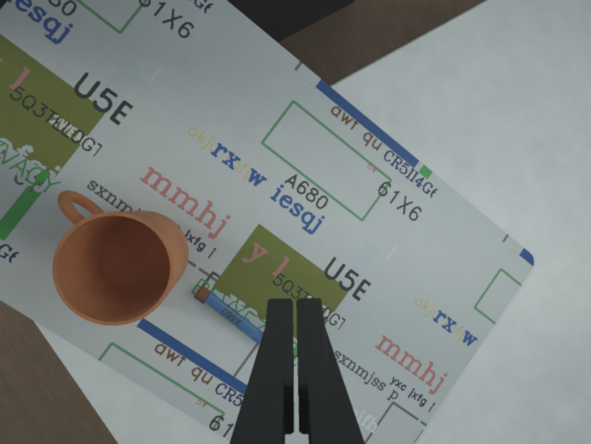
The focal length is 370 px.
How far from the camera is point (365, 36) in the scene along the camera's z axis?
1277 mm

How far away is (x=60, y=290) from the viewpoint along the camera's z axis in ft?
0.959

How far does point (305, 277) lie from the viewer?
0.423m

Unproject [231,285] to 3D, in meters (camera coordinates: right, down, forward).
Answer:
(-0.070, 0.070, 0.410)

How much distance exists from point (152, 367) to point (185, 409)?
0.194ft

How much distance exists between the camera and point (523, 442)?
0.479m

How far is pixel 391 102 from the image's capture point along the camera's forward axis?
0.433 metres

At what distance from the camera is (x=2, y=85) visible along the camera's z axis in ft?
1.203

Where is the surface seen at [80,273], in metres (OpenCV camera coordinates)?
(-0.192, 0.046, 0.334)

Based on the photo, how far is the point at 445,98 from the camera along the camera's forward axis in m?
0.443

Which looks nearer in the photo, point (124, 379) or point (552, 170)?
point (124, 379)

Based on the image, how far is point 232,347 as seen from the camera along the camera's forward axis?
1.355 feet

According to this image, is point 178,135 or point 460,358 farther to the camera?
point 460,358

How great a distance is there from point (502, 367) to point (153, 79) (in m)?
0.532

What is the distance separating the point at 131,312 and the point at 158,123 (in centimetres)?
19.4

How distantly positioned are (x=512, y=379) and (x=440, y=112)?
34.7 centimetres

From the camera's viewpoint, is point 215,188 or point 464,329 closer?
point 215,188
